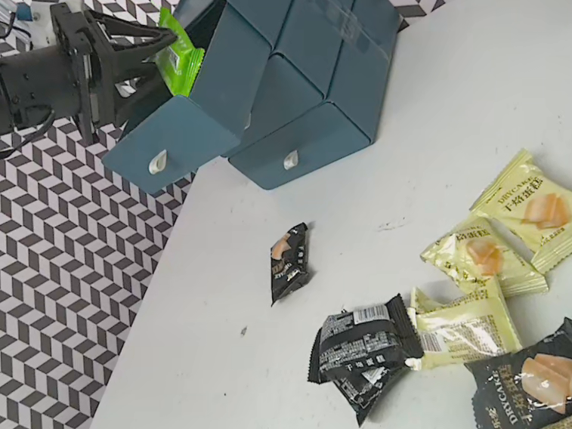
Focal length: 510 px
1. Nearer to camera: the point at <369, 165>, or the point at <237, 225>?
the point at <369, 165>
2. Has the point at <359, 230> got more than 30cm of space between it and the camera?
yes
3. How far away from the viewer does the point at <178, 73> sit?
about 43.4cm
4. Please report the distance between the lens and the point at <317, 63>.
about 52.3cm
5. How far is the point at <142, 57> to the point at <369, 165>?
about 24.8cm
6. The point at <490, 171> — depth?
about 42.7cm
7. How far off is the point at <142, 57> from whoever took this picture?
about 42.0cm
